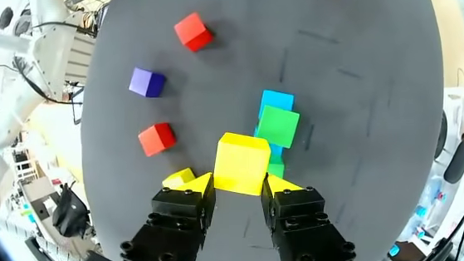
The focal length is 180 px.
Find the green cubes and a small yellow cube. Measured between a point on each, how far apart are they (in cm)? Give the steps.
Green cubes: at (278, 126), depth ~ 13.9 cm
Small yellow cube: at (241, 160), depth ~ 9.5 cm
Offset across the image ~ 3.3 cm
Depth offset = 13.9 - 9.5 = 4.4 cm
Distance = sqrt(offset across the image**2 + depth offset**2) = sqrt(3.3**2 + 4.4**2) = 5.5 cm
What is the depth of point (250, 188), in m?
0.095
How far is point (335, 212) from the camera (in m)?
0.193
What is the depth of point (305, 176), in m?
0.195
